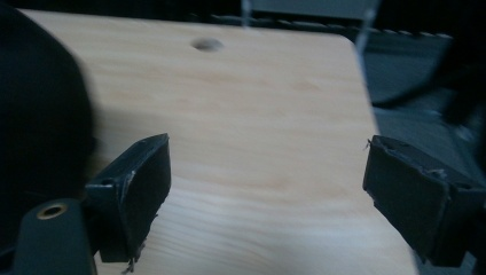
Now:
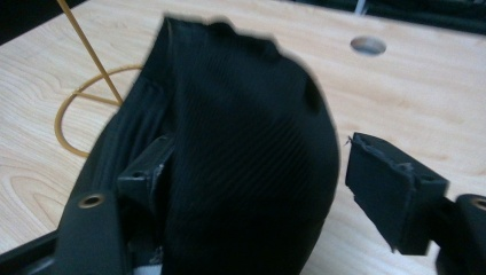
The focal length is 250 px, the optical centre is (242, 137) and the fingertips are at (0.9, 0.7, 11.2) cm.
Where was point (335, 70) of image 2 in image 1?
[176, 64]
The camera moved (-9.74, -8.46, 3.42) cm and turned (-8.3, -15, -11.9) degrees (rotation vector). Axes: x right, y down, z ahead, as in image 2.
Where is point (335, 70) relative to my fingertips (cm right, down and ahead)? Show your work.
Match in image 1: (176, 64)
Lens distortion: small
Without the rotation = (176, 64) rotated by (8.3, 15, 11.9) degrees = (261, 19)
Parallax in x = 261 - 335 = -74 px
Pixels from centre = 261 - 242 = 19 px
Depth = (focal length × move right - pixels from centre × move ahead) / parallax = (250 × (-9.74) - 19 × 3.42) / (-74) = (-2435 - 64.98) / (-74) = -2499.98 / (-74) = 33.8 cm
Right of the camera = (x - centre x) × depth / focal length = (335 - 242) × 33.8 / 250 = 12.6 cm
Down from the camera = (y - centre y) × depth / focal length = (70 - 137) × 33.8 / 250 = -9.1 cm
Offset = (right, down, depth) - fingertips = (12.6, -9.1, 33.8) - (0.9, 0.7, 11.2) = (11.7, -9.8, 22.6) cm
Between the fingers? no
